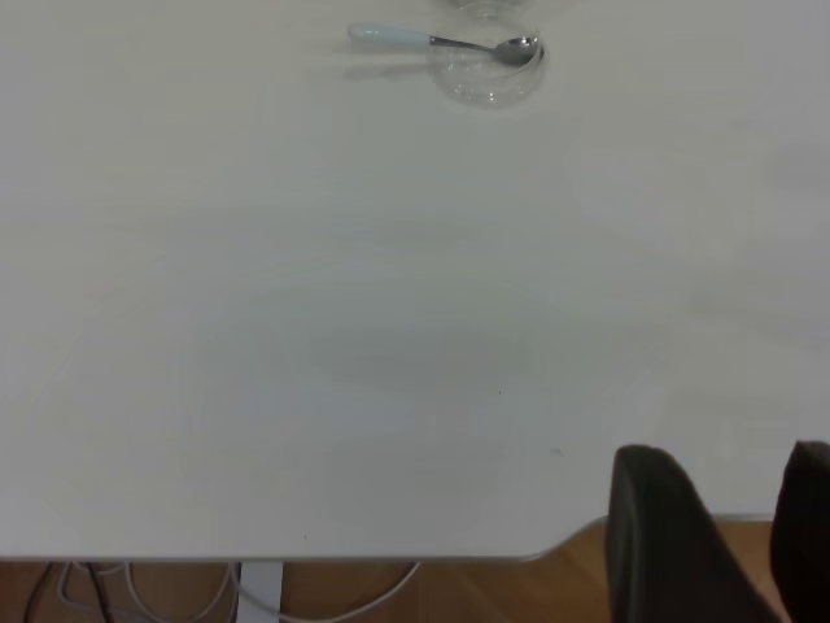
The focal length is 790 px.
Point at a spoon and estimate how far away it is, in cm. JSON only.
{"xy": [516, 51], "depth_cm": 61.5}
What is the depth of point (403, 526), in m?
0.466
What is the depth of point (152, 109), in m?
0.582
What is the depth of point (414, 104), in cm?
59.2
